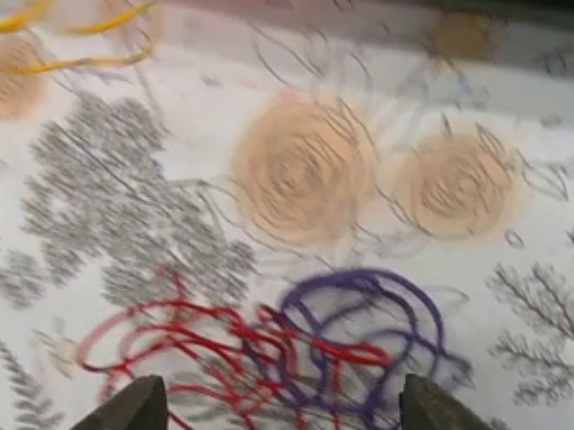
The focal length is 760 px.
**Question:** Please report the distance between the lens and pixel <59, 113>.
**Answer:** 24.1 centimetres

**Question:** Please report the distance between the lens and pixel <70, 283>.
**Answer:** 23.3 centimetres

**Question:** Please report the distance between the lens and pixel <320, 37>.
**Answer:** 21.3 centimetres

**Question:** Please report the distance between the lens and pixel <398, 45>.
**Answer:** 20.5 centimetres

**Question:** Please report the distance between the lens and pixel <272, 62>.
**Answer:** 21.7 centimetres

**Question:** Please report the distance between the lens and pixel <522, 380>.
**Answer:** 18.4 centimetres

